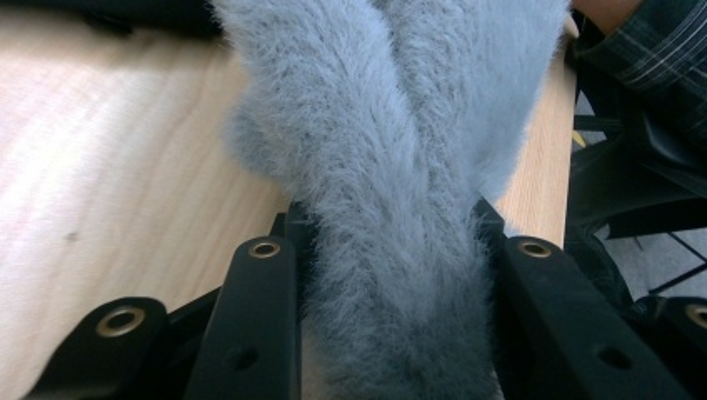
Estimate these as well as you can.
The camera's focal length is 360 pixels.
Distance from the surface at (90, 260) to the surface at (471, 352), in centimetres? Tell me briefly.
It's about 12.7 cm.

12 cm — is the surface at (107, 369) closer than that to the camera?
Yes.

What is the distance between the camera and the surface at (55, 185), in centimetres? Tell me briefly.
Estimated at 12.7 cm.

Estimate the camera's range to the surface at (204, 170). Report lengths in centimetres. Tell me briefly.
About 15.1 cm.

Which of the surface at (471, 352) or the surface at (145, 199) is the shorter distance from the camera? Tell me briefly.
The surface at (471, 352), it seems.

